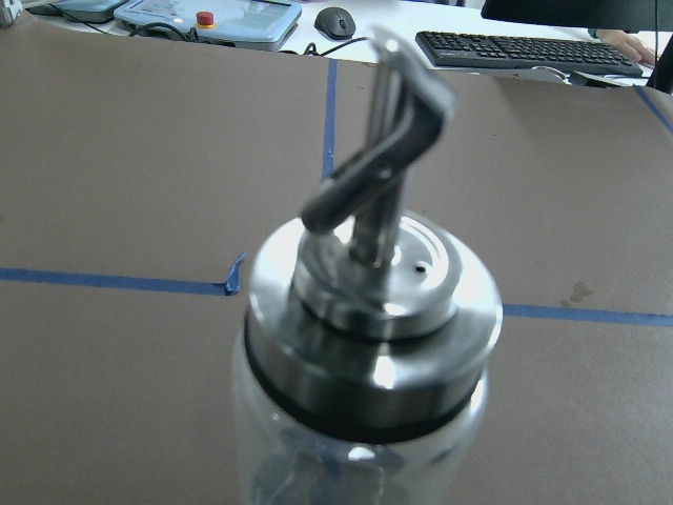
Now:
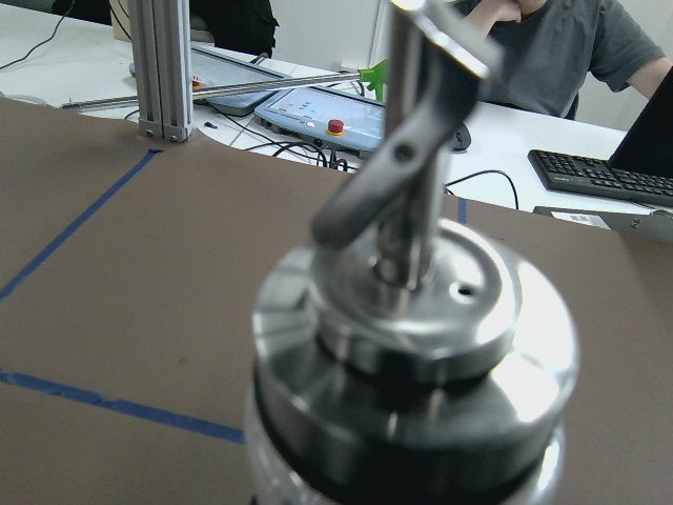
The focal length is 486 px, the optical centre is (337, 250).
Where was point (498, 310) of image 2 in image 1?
moved
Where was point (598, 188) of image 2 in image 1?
[484, 60]
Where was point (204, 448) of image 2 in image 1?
[25, 292]
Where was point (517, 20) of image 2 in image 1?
out of view
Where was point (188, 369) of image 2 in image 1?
[8, 225]
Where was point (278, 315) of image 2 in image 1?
moved
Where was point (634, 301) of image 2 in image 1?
[507, 128]
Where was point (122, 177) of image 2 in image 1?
out of view
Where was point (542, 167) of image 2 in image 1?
[428, 46]
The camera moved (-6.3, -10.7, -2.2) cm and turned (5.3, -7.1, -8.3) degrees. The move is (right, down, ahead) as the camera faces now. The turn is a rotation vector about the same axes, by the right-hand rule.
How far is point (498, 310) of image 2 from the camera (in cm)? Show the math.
Same point in image 1: it moved, so can't triangulate
Depth by eye ~ 13.8 cm
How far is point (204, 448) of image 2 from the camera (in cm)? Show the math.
Same point in image 1: (25, 292)
Lens distortion: small
Without the rotation = (25, 292) rotated by (-5.3, 7.1, 8.3) degrees = (96, 294)
Disparity in y = 294 - 448 = -154 px
Pixels from centre = 294 - 250 = 44 px
Depth = (focal length * move down - pixels from centre * move ahead) / disparity = (486 * (-10.7) - 44 * (-2.2)) / (-154) = (-5200.2 - (-96.8)) / (-154) = -5103.4 / (-154) = 33.1 cm
